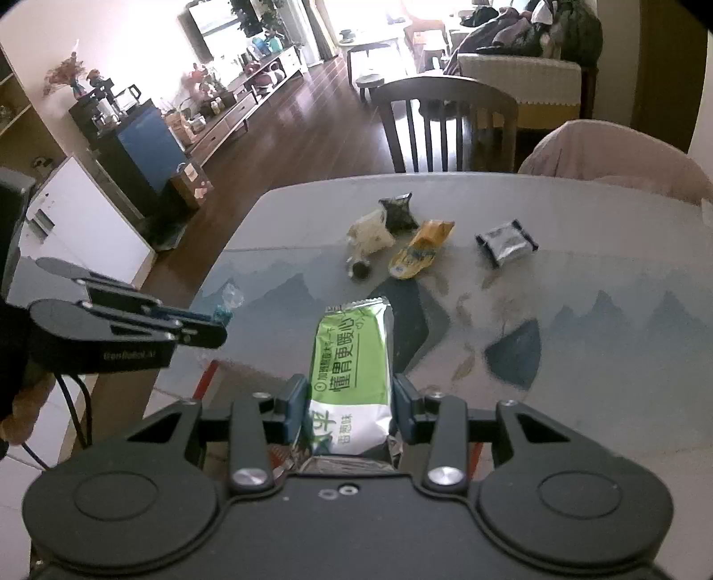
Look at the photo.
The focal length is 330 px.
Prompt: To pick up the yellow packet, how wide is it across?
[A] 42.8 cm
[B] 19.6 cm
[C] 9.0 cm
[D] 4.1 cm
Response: D

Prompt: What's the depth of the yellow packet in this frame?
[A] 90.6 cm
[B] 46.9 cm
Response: B

